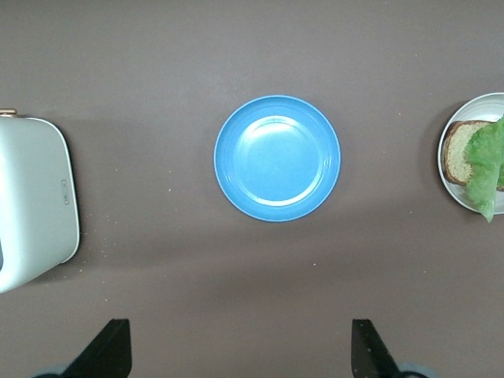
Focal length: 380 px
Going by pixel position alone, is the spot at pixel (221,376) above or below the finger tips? below
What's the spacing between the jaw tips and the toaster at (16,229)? 406 millimeters
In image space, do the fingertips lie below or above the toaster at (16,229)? below
